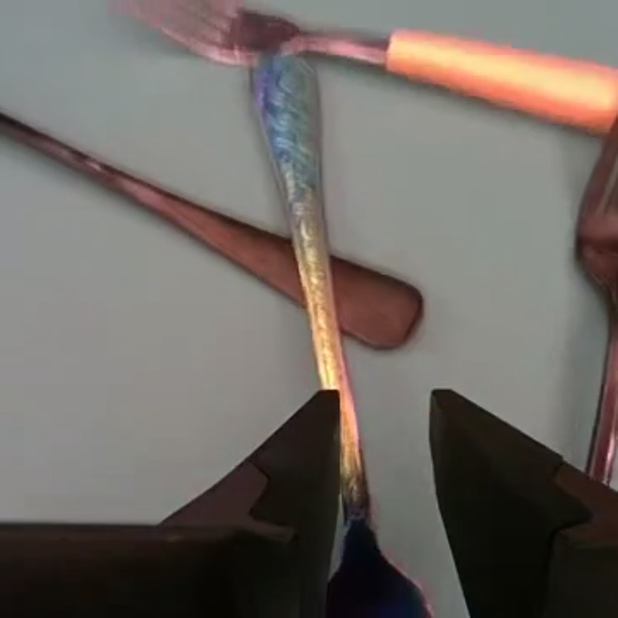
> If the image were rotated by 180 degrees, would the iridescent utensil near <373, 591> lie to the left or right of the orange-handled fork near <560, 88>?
right
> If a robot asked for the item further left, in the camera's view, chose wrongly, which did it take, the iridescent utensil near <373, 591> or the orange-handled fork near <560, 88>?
the orange-handled fork
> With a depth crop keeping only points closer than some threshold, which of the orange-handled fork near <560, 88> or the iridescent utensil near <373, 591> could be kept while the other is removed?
the iridescent utensil
